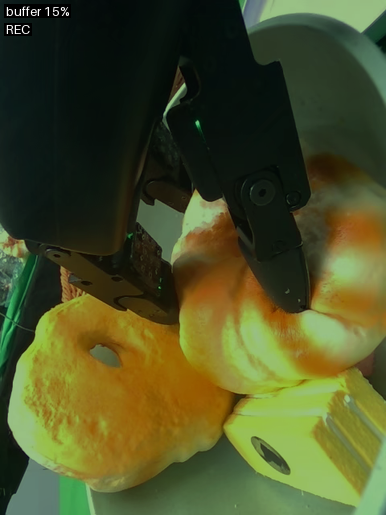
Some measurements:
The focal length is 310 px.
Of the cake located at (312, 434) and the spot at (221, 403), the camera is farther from the spot at (221, 403).
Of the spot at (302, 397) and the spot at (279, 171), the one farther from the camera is the spot at (302, 397).
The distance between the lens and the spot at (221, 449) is 18 cm.
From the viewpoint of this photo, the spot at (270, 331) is 11 cm away.
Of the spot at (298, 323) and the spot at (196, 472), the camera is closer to the spot at (298, 323).
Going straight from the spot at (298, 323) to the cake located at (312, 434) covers 4 cm.
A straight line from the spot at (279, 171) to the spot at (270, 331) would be 6 cm long.
